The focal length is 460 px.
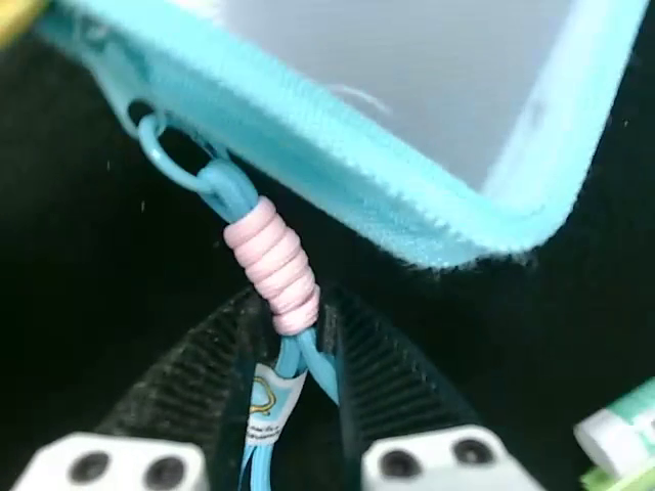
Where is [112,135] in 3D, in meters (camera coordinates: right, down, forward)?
(-0.071, -0.036, 0.159)

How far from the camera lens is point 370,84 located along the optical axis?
16.1 centimetres

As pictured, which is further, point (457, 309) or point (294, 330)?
point (457, 309)

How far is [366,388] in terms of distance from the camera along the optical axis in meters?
0.089

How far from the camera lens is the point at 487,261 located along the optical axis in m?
0.166

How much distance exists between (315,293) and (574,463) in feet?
0.411

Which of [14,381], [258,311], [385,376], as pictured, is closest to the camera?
[385,376]

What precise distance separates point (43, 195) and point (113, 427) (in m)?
0.111

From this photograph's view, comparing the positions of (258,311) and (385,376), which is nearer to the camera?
(385,376)

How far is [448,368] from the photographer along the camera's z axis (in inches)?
6.53

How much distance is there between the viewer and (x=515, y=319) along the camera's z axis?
16.8 cm

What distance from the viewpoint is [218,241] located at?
0.528 ft

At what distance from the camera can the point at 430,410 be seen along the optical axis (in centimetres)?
8.3

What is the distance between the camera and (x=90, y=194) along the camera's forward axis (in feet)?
0.520

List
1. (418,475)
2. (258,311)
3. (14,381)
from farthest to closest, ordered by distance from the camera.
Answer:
(14,381) > (258,311) > (418,475)

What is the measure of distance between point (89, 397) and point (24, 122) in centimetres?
9.6

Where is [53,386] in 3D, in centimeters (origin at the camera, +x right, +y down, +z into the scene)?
(-9.1, 5.0, 15.9)

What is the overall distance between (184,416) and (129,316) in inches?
3.60

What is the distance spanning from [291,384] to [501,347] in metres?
0.078

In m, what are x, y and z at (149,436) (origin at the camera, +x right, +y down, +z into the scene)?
(-0.027, 0.031, 0.074)

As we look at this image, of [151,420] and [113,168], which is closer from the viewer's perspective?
[151,420]

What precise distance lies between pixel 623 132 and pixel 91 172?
189 mm

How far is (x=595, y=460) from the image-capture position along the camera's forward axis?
16.7cm
